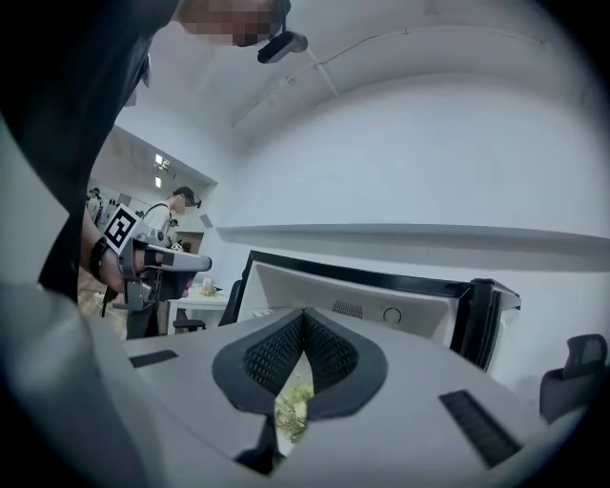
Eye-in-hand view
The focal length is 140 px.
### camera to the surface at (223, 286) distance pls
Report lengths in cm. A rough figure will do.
142 cm

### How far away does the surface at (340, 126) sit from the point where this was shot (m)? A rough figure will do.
1.04 m

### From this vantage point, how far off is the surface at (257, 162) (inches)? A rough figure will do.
64 in

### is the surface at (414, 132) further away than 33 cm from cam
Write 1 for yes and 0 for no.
1

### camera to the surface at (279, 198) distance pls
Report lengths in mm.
1164 mm

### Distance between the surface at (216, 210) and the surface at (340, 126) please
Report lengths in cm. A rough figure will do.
178 cm

